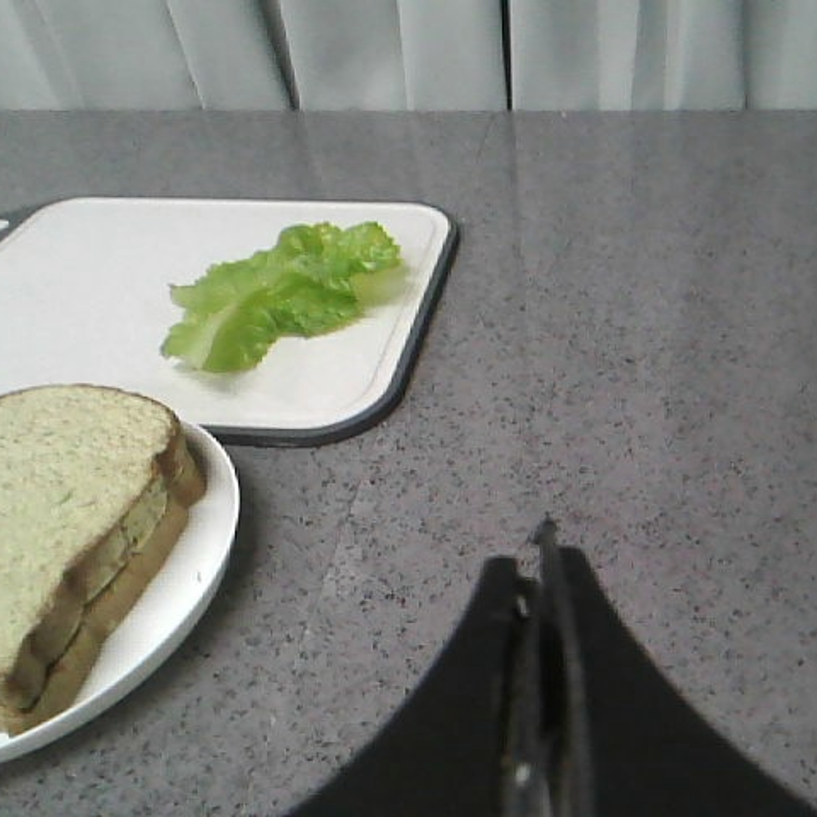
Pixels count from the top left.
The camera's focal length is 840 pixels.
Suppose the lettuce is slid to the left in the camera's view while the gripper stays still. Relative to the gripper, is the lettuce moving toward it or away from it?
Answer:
away from it
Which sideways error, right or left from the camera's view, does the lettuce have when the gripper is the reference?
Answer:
left
